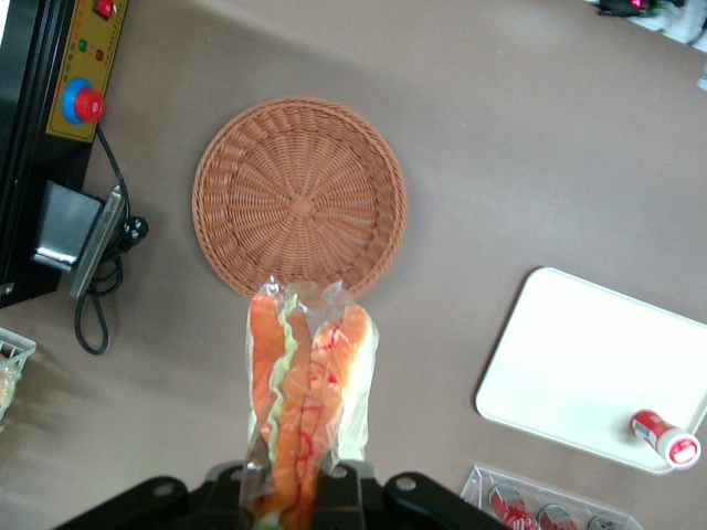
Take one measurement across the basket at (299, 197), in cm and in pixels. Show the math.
Actual size ≈ 29.3 cm
Edges: (192, 197), (405, 197)
Apparent size = 405 - 192 = 213 px
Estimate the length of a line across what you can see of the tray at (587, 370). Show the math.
Actual size ≈ 26.8 cm
Edges: (580, 449), (630, 297)
Apparent size = √((630 - 580)² + (449 - 297)²) = 160 px
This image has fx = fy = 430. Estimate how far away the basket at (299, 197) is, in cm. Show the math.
Depth = focal length × actual size / apparent size = 430 × 29.3 / 213 = 59.2 cm
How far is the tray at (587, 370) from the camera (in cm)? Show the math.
Depth = focal length × actual size / apparent size = 430 × 26.8 / 160 = 72.0 cm
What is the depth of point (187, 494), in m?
0.11
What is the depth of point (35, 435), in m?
0.68
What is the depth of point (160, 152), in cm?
62.0
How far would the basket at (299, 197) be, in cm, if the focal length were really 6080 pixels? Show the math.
Depth = focal length × actual size / apparent size = 6080 × 29.3 / 213 = 836.4 cm
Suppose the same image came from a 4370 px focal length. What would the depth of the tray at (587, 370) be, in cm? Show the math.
Depth = focal length × actual size / apparent size = 4370 × 26.8 / 160 = 732.0 cm
